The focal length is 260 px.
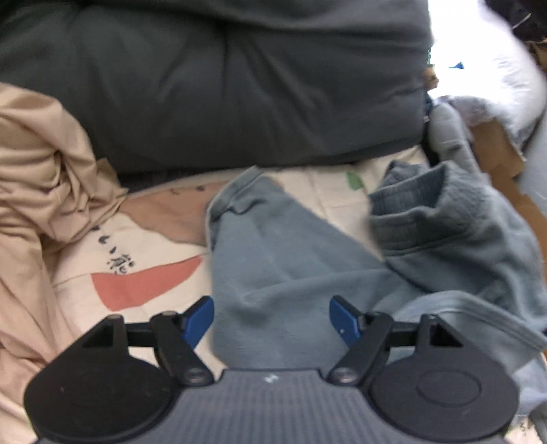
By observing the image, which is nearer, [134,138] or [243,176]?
[134,138]

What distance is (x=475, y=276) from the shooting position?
0.610 ft

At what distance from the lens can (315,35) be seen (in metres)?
0.24

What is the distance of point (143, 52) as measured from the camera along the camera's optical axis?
6.41 inches

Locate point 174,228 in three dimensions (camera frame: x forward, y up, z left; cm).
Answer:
(21.9, 0.9, 9.1)

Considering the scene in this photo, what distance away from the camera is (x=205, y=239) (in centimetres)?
22.4

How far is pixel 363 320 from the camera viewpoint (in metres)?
0.10

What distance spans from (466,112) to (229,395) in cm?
77.2

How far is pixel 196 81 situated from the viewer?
20.8 cm

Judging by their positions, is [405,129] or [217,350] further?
[405,129]

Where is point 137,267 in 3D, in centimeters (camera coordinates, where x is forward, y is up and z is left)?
(17.8, -2.3, 10.8)

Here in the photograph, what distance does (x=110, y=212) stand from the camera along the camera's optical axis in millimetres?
194

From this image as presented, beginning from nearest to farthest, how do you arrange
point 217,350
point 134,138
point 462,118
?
point 217,350 < point 134,138 < point 462,118

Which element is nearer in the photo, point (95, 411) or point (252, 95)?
point (95, 411)

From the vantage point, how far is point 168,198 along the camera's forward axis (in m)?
0.24

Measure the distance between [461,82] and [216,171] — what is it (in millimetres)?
675

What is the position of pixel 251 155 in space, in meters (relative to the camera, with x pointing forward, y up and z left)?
(0.308, 0.105, 0.028)

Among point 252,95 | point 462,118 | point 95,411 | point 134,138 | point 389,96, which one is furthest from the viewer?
point 462,118

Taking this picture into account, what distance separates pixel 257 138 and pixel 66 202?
0.740ft

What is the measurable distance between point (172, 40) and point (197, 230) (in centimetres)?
19.7

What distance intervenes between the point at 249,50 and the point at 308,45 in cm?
8.0

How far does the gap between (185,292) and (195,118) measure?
174 millimetres

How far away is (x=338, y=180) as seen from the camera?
1.270 ft
